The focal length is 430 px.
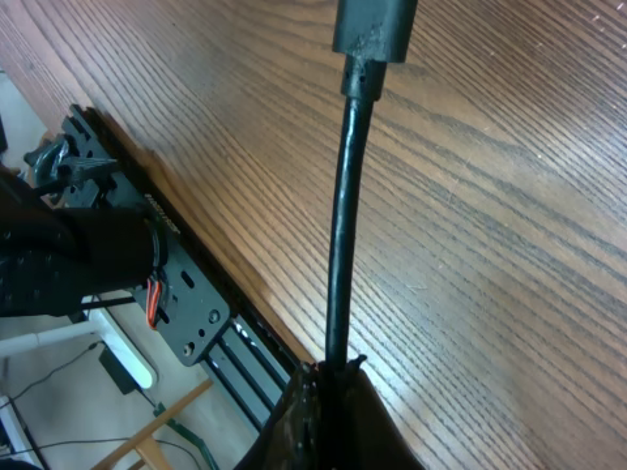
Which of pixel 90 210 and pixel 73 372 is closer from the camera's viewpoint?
pixel 90 210

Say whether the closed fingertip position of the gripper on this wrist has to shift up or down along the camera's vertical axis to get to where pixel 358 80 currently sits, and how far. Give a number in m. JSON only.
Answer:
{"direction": "up", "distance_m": 0.064}

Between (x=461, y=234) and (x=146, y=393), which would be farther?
(x=146, y=393)

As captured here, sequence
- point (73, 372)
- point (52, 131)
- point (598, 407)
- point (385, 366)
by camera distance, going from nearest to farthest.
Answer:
point (598, 407) < point (385, 366) < point (52, 131) < point (73, 372)

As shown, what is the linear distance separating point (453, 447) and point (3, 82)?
251.8cm

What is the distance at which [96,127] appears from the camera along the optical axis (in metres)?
0.386

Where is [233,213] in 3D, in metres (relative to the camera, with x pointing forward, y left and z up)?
(0.331, 0.061, 0.017)

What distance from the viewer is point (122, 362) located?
171.5 cm

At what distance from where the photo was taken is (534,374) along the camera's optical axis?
0.229 m

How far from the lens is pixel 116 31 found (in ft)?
1.262

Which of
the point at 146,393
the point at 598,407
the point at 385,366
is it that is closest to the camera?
the point at 598,407

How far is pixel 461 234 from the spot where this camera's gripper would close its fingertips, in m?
0.174

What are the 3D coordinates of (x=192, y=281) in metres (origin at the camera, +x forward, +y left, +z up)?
(0.319, 0.088, -0.034)

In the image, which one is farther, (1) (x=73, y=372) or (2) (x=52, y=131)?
(1) (x=73, y=372)

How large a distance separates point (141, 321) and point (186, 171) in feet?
4.885

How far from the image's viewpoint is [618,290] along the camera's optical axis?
20.6 cm

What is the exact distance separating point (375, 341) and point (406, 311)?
31 millimetres

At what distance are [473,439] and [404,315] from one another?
8.4 cm

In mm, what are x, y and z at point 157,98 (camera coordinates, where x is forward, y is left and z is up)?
(364, 131, 115)

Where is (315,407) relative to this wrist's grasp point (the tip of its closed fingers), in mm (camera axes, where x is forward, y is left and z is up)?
(-23, 6, 5)

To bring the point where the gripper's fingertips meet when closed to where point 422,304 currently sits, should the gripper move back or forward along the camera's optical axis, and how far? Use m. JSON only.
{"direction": "forward", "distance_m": 0.165}

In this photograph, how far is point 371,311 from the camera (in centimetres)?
27.7

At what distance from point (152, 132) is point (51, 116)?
14.7cm

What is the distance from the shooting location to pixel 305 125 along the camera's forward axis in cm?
29.3

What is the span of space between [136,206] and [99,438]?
194.6 centimetres

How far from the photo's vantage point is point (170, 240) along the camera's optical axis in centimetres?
32.7

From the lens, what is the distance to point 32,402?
7.029 ft
